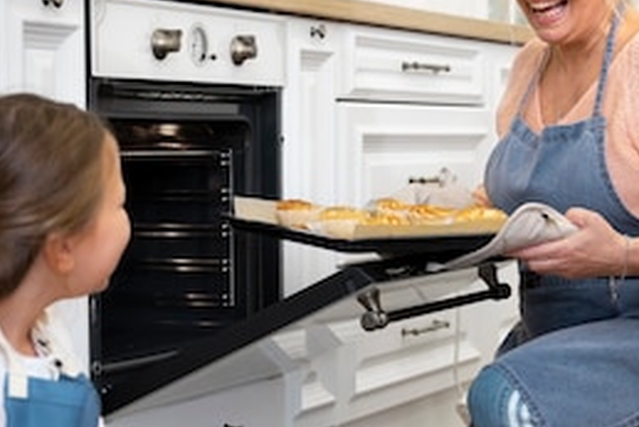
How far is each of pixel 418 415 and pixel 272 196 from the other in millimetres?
913

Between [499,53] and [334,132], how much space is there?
877mm

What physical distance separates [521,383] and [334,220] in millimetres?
454

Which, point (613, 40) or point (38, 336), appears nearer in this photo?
point (38, 336)

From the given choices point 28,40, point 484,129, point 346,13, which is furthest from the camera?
point 484,129

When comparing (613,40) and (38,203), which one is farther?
(613,40)

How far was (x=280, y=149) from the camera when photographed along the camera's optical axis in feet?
9.57

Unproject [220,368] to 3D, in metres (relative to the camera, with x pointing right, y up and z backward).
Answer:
(-0.15, -0.23, -2.58)

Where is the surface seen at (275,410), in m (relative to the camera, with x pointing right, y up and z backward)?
(-0.08, -0.34, -2.96)

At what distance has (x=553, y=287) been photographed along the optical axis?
8.95 ft

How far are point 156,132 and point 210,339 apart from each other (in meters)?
0.52

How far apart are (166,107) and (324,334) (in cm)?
61

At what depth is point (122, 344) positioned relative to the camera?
8.60ft

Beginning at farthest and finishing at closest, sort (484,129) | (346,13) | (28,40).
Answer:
(484,129) → (346,13) → (28,40)

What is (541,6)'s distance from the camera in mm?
2625

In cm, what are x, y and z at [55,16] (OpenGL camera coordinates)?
(-35, 26, -231)

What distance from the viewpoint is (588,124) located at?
2.62 m

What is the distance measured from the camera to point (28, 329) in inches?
71.5

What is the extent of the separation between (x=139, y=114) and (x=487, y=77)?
1.43 m

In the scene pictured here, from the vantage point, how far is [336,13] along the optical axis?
304cm

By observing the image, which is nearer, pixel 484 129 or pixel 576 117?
pixel 576 117

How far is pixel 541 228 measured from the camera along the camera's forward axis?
7.55ft

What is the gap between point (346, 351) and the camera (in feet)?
10.4
